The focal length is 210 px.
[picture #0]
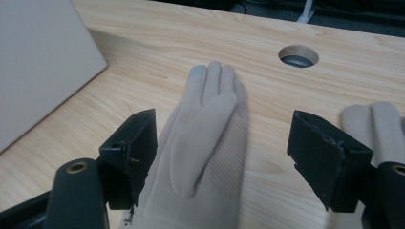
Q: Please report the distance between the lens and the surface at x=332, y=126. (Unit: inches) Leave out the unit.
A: 3.2
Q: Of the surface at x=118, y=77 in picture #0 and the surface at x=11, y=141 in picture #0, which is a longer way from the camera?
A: surface at x=118, y=77 in picture #0
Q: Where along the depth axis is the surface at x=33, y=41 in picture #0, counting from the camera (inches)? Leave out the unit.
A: 8.3
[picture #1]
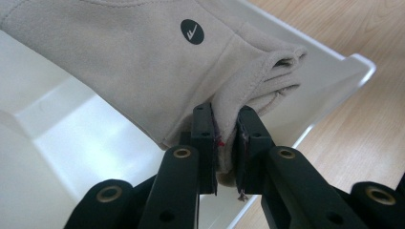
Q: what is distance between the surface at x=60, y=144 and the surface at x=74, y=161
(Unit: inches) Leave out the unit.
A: 1.2
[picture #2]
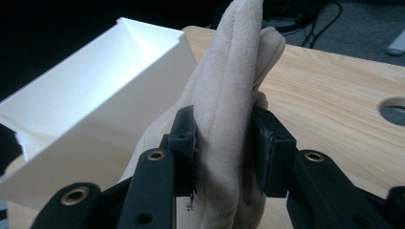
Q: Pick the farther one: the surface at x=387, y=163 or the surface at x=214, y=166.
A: surface at x=387, y=163
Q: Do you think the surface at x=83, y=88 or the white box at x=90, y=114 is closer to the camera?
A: white box at x=90, y=114
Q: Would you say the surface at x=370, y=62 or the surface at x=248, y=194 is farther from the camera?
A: surface at x=370, y=62
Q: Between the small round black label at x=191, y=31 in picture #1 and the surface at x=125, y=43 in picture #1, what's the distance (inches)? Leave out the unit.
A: 1.7
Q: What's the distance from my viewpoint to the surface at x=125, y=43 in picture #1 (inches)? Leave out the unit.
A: 4.8
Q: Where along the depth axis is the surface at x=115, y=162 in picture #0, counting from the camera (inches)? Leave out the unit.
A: 2.7
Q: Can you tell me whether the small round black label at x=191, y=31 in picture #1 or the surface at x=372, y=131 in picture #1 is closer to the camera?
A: small round black label at x=191, y=31 in picture #1
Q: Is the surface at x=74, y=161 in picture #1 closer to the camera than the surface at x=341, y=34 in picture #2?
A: yes
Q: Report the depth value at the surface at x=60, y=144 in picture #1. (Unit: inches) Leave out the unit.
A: 9.8
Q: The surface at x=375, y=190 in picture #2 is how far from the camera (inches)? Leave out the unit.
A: 8.8
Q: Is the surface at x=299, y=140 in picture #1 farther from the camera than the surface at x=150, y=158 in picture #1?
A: no
